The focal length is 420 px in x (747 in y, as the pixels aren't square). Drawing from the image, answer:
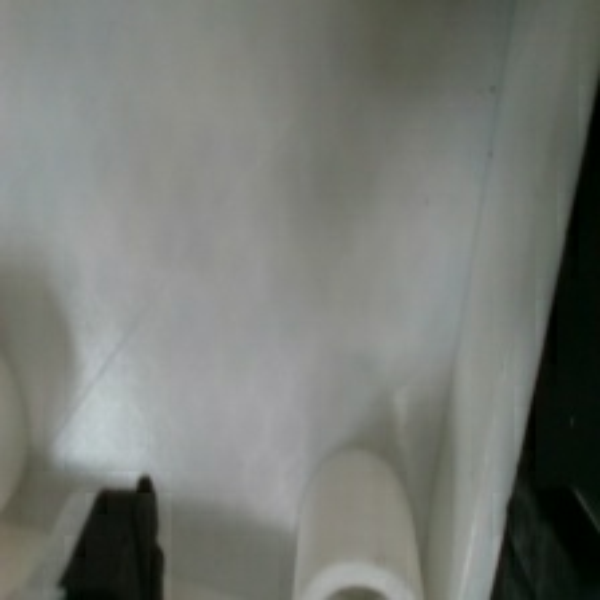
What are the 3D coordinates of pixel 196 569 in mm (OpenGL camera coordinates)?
(-32, -47, -128)

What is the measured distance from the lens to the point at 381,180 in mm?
103

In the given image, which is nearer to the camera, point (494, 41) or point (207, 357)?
point (494, 41)

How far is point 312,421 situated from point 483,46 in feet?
0.221

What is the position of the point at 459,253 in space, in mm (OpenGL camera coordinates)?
(38, 6, -105)

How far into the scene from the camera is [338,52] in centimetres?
9.9

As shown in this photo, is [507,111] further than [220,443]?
No

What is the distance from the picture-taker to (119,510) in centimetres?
7.4

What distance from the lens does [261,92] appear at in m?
0.102

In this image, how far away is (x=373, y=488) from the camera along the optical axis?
10.8 cm

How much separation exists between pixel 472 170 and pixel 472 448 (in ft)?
0.120

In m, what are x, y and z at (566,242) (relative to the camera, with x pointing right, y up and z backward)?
(0.064, 0.007, -0.104)

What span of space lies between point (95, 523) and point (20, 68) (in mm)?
72

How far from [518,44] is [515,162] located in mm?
15

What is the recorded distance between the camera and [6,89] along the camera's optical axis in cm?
10.7

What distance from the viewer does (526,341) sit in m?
0.085

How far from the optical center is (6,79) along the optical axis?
0.106m

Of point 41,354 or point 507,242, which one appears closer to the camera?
point 507,242

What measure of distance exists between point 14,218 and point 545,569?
13.1cm

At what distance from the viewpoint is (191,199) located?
4.26 inches

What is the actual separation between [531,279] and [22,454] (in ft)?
0.449
